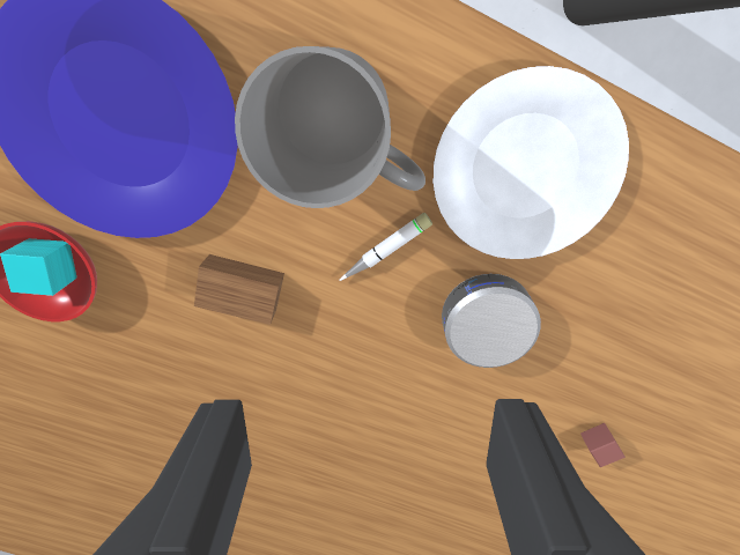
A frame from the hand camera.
(1) Quick one: depth of the mug seen at <319, 127> (cm)? Roughly is fine.
Solution: 37 cm
(2) Tell me how far into the scene the bowl seen at <64, 300> sits, measured from the camera. (Unit: cm) Roughly is fine.
Solution: 44 cm
(3) If I'm looking through this camera, how far away is the spot at <665, 22> (cm)? Roughly is fine.
Solution: 89 cm
(4) Work out how far the mug seen at <319, 127> is from the plate seen at <531, 162>. (Unit: cm) Roughly is fine.
Solution: 17 cm
(5) How far do you reckon the can seen at <490, 320> is from the bowl seen at <64, 300> (cm)? Roughly is fine.
Solution: 40 cm
(6) 27 cm — is the marker seen at <391, 244> closer than that to the camera? Reply YES or NO.
Solution: NO
(7) Looking at this photo, what's the depth of the can seen at <490, 320> (cm)? Roughly is fine.
Solution: 41 cm
(8) Along the optical axis, what's the offset from the cube seen at <38, 266> to the spot at <436, 433> (cm)? Roughly is fine.
Solution: 13 cm
